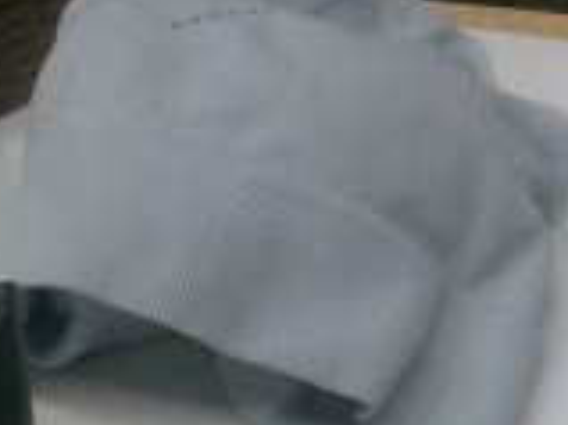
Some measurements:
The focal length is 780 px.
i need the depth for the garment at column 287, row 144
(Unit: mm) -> 218 mm
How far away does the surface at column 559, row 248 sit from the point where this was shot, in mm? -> 290 mm
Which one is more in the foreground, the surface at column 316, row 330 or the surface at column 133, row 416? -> the surface at column 316, row 330
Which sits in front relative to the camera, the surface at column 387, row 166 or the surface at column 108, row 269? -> the surface at column 108, row 269
